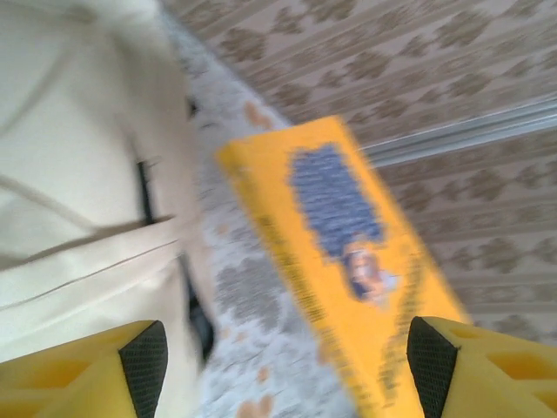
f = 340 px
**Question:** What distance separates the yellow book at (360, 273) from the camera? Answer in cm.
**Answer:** 20.7 cm

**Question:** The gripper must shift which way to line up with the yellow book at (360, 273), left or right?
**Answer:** right

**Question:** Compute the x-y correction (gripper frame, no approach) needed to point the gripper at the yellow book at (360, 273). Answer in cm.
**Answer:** 4.6 cm to the right, 5.4 cm down

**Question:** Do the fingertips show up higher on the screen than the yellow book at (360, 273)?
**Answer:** no

